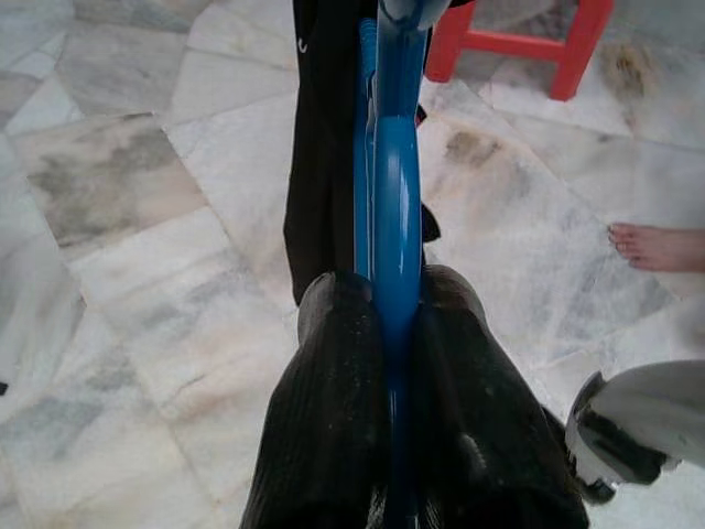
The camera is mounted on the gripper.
Query: distance camera point 437,292
(Unit: inches)
Result: 3.2 in
Query: Quick sanity check: point 531,417 more than 1 in out from the camera? True or false?
Result: true
Query: Camera-to-point 595,163 range? (Unit: inches)
Result: 38.3 in
Query: depth of point 31,366
(Unit: inches)
Result: 33.0 in
